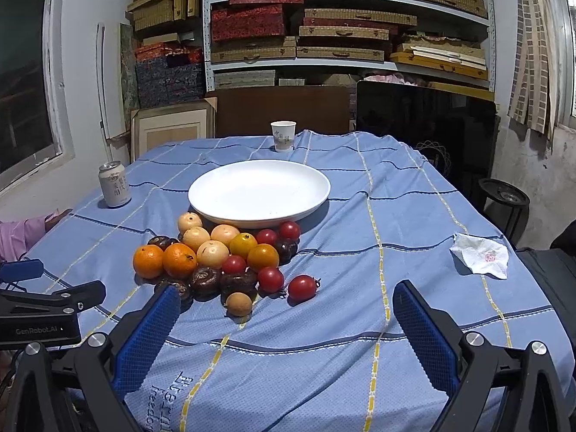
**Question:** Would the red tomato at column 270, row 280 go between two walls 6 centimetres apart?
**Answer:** yes

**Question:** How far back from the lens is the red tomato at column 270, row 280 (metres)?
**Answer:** about 0.288 metres

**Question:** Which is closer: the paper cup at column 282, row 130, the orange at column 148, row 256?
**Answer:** the orange

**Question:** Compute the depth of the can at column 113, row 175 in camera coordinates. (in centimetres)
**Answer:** about 46.2 centimetres

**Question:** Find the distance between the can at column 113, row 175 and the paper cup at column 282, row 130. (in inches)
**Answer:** about 18.2 inches

